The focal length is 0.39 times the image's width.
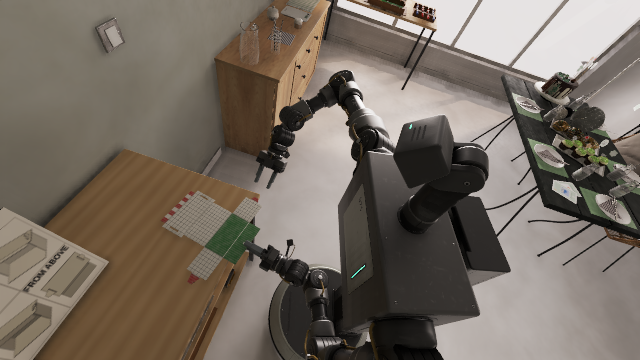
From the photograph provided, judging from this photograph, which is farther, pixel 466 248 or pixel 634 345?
pixel 634 345

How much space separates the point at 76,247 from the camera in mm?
767

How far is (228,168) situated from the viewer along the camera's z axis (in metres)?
2.104

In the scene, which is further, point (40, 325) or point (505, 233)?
point (505, 233)

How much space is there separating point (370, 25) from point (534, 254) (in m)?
3.127

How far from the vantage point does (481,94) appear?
12.113 feet

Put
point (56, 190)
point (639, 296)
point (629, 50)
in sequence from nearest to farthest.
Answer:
point (56, 190) < point (639, 296) < point (629, 50)

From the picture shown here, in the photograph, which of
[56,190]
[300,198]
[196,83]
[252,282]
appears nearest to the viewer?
[56,190]

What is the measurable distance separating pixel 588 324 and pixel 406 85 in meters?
2.867

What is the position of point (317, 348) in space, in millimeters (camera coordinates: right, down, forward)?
(-7, 465, 724)

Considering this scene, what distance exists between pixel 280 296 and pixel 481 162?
51.22 inches

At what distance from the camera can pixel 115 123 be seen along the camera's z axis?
1.039 metres

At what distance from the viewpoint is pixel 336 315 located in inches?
53.78

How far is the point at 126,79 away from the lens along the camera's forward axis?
1021 millimetres

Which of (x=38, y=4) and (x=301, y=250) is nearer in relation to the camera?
(x=38, y=4)

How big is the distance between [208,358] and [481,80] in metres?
4.244

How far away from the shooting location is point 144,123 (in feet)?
3.928

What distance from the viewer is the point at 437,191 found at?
43.6 cm

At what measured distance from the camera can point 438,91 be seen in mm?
3492

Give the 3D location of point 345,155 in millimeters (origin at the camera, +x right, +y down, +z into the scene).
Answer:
(239, -229, 2457)

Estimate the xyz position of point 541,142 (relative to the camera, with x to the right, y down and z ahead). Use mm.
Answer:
(1600, -271, 1896)

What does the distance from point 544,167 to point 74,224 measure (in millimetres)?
2469

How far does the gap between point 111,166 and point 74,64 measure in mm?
386
